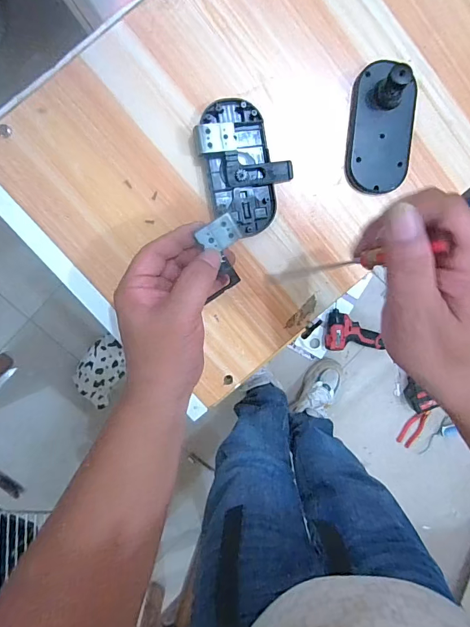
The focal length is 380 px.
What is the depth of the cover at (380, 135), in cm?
37.4
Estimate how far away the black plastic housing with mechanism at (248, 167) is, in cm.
37.3
